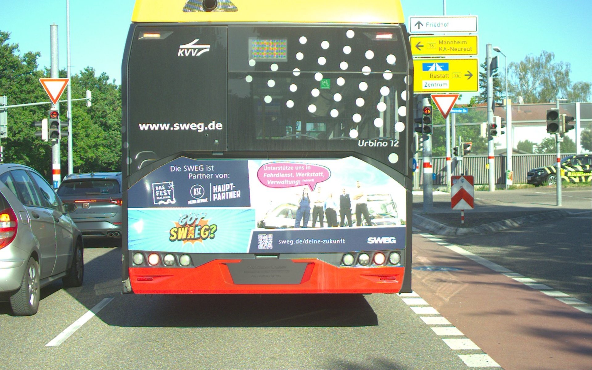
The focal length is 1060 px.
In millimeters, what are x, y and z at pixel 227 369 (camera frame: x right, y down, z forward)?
(-501, 1410, 7946)

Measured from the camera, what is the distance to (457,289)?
13.1 metres

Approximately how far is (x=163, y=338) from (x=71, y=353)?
91 centimetres

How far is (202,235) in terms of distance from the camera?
9.06 m

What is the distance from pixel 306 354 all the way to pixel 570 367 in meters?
2.09

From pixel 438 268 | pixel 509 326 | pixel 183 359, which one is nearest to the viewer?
pixel 183 359

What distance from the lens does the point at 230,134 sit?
9040 mm

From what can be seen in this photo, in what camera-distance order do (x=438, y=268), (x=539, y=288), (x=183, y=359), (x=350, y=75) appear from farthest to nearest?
(x=438, y=268)
(x=539, y=288)
(x=350, y=75)
(x=183, y=359)

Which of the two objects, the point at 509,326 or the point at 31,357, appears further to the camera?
the point at 509,326

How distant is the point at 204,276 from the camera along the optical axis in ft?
29.8

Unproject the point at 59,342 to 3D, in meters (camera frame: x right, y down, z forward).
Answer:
(-2.07, 1.41, 9.30)

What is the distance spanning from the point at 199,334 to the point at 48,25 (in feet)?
71.8

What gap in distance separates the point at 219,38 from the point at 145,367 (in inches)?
112

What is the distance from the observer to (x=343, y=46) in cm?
903

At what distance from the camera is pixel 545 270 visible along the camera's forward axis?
15527 millimetres

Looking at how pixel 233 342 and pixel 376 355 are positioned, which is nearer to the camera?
pixel 376 355

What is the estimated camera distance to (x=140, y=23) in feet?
29.9

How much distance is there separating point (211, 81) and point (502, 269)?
785 cm

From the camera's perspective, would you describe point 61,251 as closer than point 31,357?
No

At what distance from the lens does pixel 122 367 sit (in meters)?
8.09

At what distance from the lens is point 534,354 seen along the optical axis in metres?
8.59

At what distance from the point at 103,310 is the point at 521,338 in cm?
441

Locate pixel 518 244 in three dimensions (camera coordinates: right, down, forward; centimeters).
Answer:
(435, 121, 2044)
